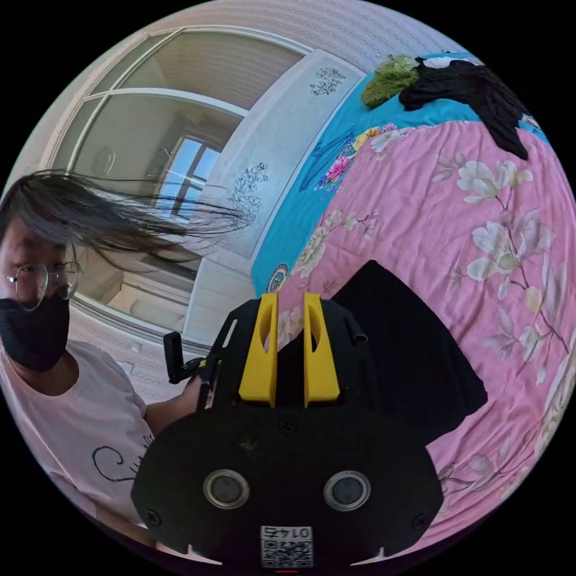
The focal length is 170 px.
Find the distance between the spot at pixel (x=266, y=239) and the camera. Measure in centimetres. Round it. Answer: 123 cm
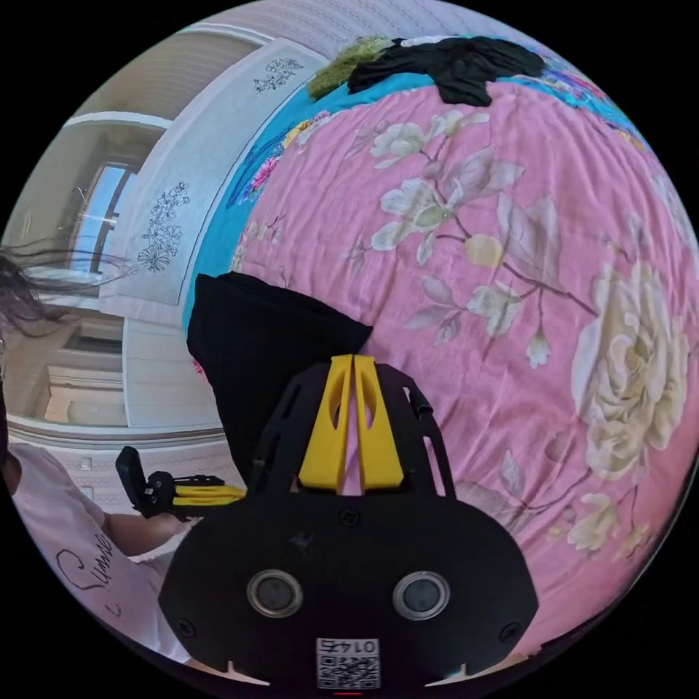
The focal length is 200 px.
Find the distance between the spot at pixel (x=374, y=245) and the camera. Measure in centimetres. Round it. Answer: 25 cm
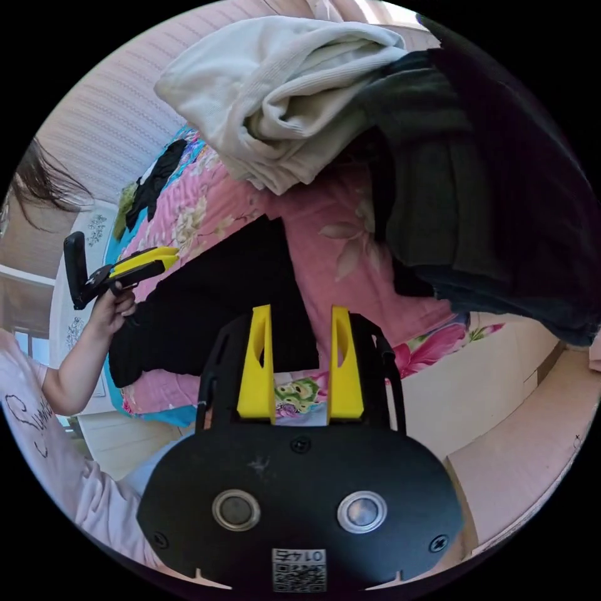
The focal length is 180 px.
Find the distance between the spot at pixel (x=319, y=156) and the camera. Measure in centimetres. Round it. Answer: 20 cm
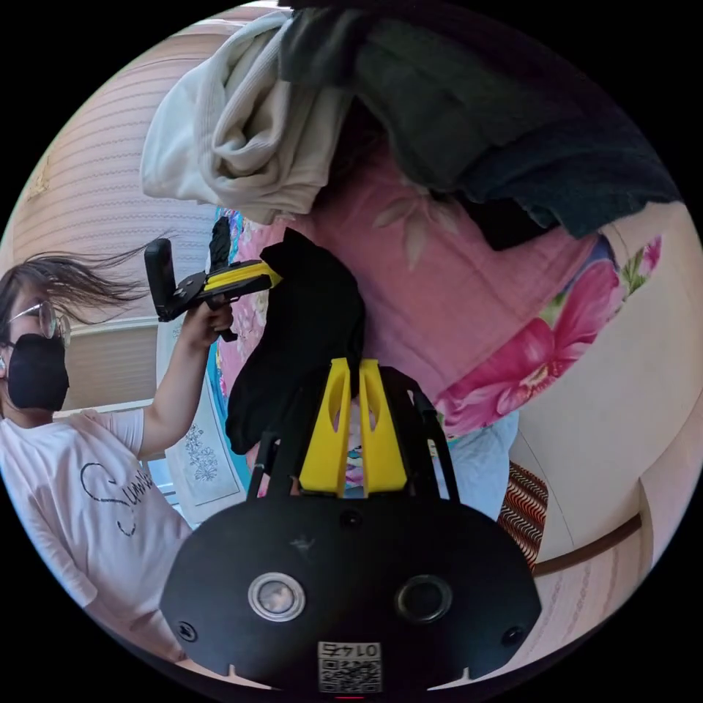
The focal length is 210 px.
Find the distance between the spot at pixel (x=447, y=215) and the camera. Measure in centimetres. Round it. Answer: 20 cm
